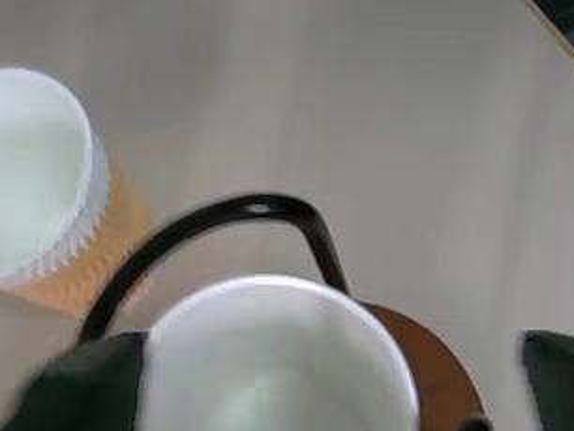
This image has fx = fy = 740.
(1) Where along the depth axis is the surface at (379, 199), counting from the camera?
Solution: The camera is 289 millimeters from the surface at (379, 199).
(2) how far is it the surface at (381, 40) to the surface at (94, 15)
Solution: I'd say 131 millimeters.
(3) Estimate how far from the lens the surface at (503, 282) is.
Solution: Its depth is about 269 millimeters.
